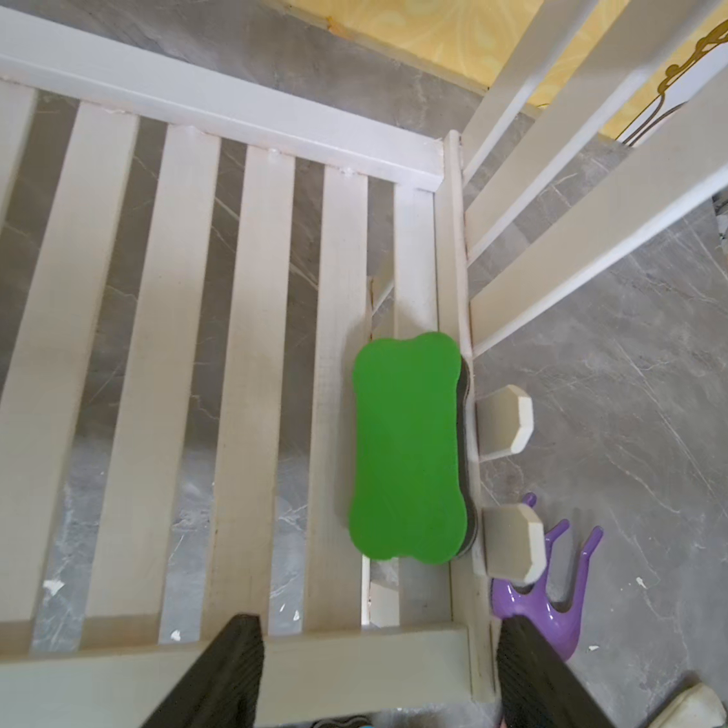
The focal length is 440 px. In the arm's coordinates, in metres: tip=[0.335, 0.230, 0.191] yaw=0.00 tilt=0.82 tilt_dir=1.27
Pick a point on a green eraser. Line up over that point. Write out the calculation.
Green eraser: at (409, 518)
Where the gripper would land: (326, 605)
Error right in the image: about 0.022 m
Error up in the image: about 0.026 m
Image right, in the arm's axes = (cos(yaw), sin(yaw)) = (cos(0.00), sin(0.00)) = (1.000, 0.000)
Image up, in the arm's axes = (-sin(yaw), cos(yaw)) = (0.000, 1.000)
Move = error right * image right + error up * image up = 0.022 * (1.000, 0.000) + 0.026 * (0.000, 1.000) = (0.022, 0.026) m
New position = tip + move = (0.335, 0.230) + (0.022, 0.026) = (0.357, 0.256) m
Length of the move = sqrt(0.022^2 + 0.026^2) = 0.034 m
Lined up already (within 0.02 m)? 0.034 >= 0.02, so no
